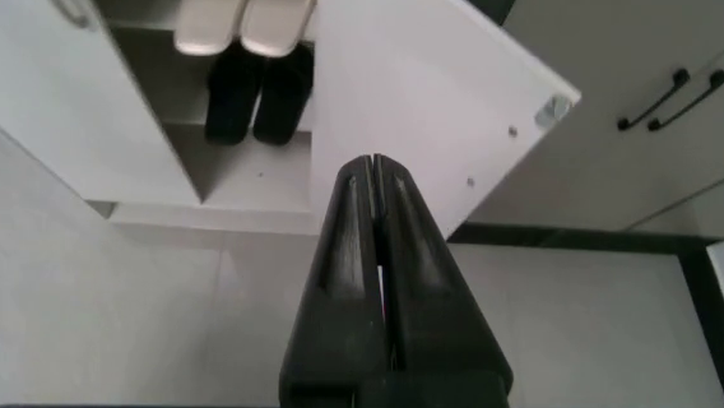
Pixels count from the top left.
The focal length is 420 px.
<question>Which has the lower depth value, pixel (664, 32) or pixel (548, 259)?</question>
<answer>pixel (664, 32)</answer>
